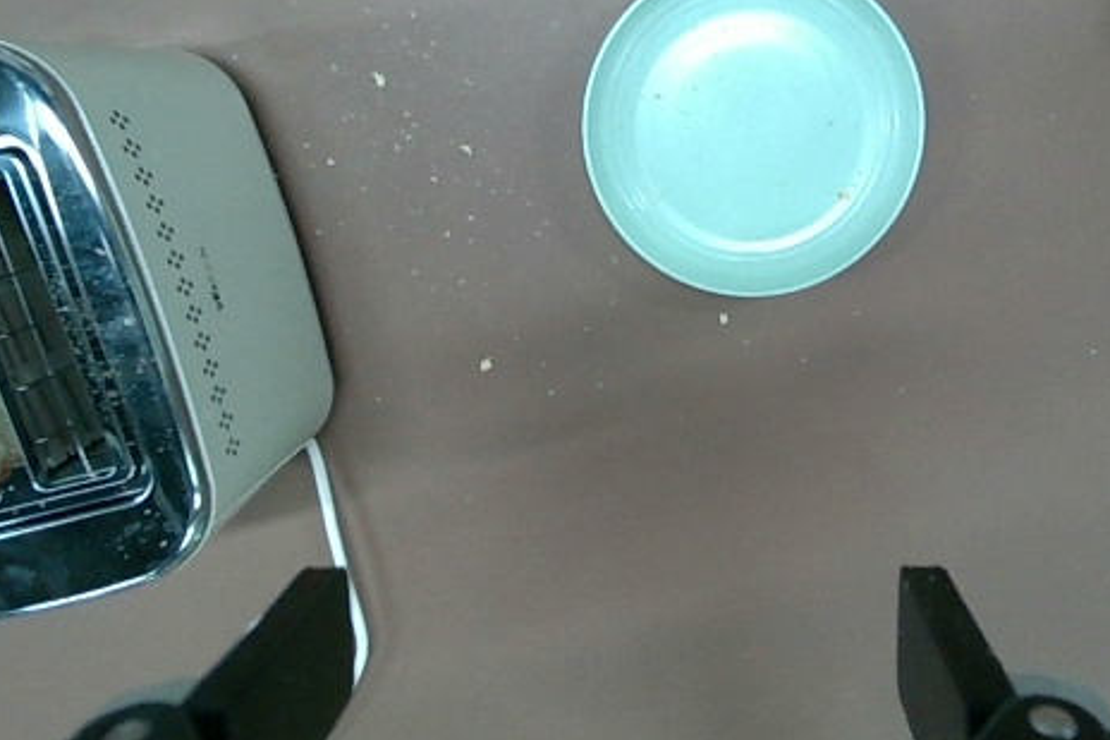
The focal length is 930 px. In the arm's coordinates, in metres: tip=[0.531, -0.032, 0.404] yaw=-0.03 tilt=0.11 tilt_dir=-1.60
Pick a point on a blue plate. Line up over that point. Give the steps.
Blue plate: at (757, 99)
Spot straight below the gripper: (669, 209)
Error right in the picture ≈ 0.054 m
Error up in the picture ≈ 0.065 m
Picture right, in the arm's axes = (cos(yaw), sin(yaw)) = (cos(-0.03), sin(-0.03)) = (1.000, -0.030)
Picture up, in the arm's axes = (-sin(yaw), cos(yaw)) = (0.030, 1.000)
Move = error right × picture right + error up × picture up = 0.054 × (1.000, -0.030) + 0.065 × (0.030, 1.000) = (0.056, 0.063) m
New position = tip + move = (0.531, -0.032) + (0.056, 0.063) = (0.587, 0.031) m
Length of the move = √(0.056² + 0.063²) = 0.084 m
Lined up to begin with (within 0.02 m)? 0.084 ≥ 0.02, so no
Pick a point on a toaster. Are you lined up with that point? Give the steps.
Toaster: at (118, 334)
Spot straight below the gripper: (669, 209)
Error right in the picture ≈ -0.230 m
Error up in the picture ≈ -0.019 m
Picture right, in the arm's axes = (cos(yaw), sin(yaw)) = (cos(-0.03), sin(-0.03)) = (1.000, -0.030)
Picture up, in the arm's axes = (-sin(yaw), cos(yaw)) = (0.030, 1.000)
Move = error right × picture right + error up × picture up = -0.230 × (1.000, -0.030) + (-0.019) × (0.030, 1.000) = (-0.231, -0.012) m
New position = tip + move = (0.531, -0.032) + (-0.231, -0.012) = (0.300, -0.044) m
Length of the move = √((-0.231)² + (-0.012)²) = 0.231 m
Lined up (within 0.02 m)? 0.231 ≥ 0.02, so no
